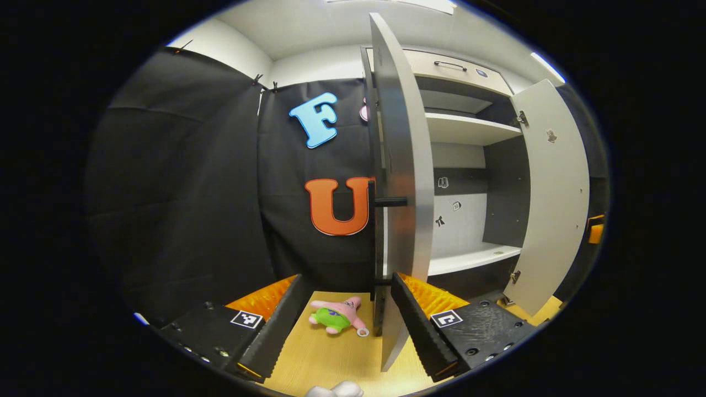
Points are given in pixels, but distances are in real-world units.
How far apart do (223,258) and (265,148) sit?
12.57 inches

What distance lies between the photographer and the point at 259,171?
40.3 centimetres

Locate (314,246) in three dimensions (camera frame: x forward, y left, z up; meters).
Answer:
(0.416, 0.093, -0.127)

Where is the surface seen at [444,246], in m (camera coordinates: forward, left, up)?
(0.304, -0.184, -0.102)

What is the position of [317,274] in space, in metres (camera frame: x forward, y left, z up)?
(0.421, 0.089, -0.219)

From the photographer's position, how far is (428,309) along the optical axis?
75 millimetres

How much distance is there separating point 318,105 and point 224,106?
0.242 meters

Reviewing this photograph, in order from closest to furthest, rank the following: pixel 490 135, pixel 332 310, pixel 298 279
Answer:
pixel 298 279, pixel 490 135, pixel 332 310

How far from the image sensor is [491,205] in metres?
0.272

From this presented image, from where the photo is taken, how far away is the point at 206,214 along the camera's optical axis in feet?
0.821

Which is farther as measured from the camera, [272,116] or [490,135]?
[272,116]

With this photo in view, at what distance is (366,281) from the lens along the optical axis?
1.375 ft

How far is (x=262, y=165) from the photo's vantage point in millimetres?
403

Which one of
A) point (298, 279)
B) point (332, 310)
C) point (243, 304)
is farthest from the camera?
point (332, 310)

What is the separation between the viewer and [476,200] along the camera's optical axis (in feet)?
0.951

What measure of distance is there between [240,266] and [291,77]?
60.6cm

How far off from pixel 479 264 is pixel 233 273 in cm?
45.6

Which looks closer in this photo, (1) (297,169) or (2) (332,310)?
(2) (332,310)

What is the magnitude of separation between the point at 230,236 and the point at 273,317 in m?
0.319

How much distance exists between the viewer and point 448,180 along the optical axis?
0.292 m

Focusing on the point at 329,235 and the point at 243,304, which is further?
the point at 329,235

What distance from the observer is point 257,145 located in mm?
397

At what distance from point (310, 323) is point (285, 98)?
629 mm
